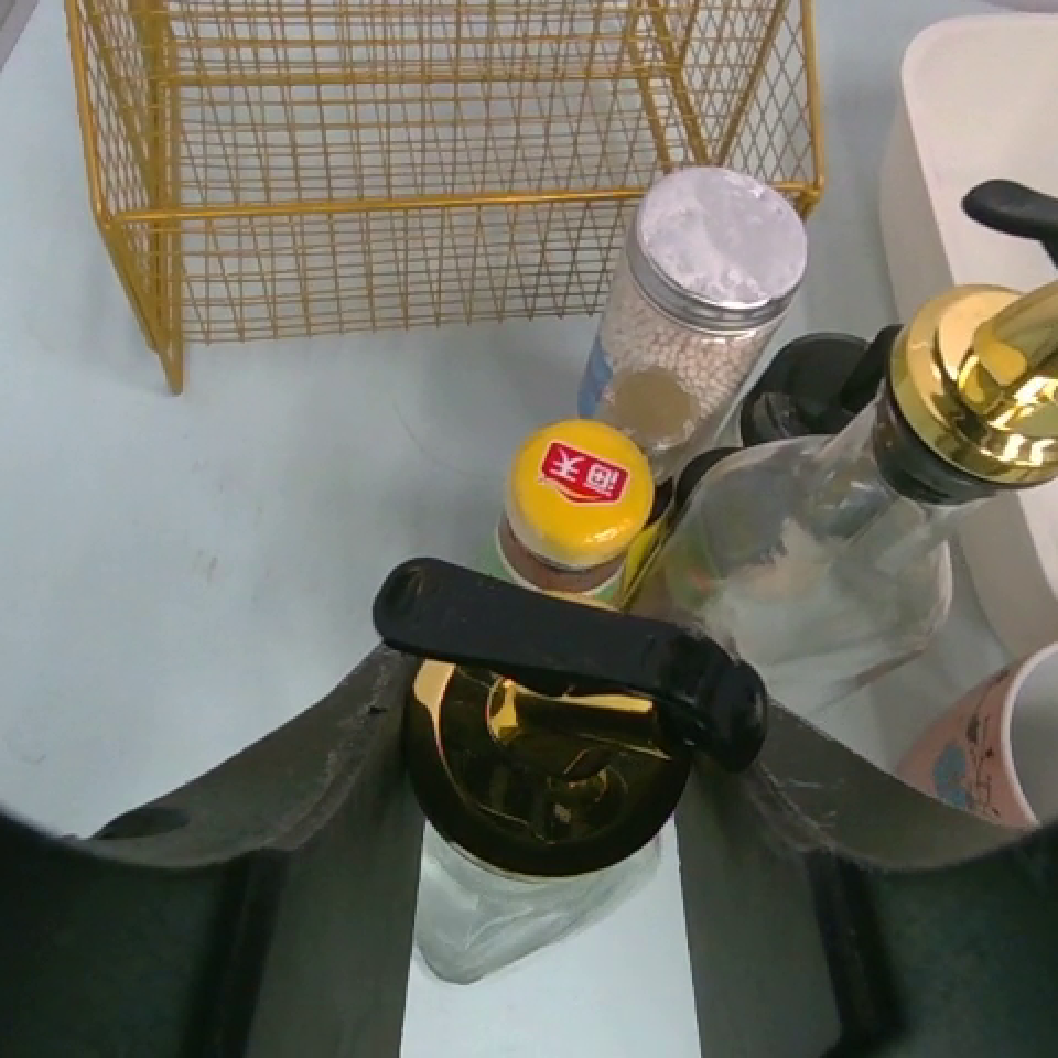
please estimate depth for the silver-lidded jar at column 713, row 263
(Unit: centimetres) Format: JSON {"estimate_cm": 29.4}
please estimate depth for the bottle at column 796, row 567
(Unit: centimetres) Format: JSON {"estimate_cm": 20.2}
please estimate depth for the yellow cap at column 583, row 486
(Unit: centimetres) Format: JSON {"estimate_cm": 21.1}
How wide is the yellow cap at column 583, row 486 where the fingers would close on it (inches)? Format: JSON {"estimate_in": 1.2}
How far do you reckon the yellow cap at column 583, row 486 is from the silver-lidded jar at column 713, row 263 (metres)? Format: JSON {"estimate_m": 0.118}
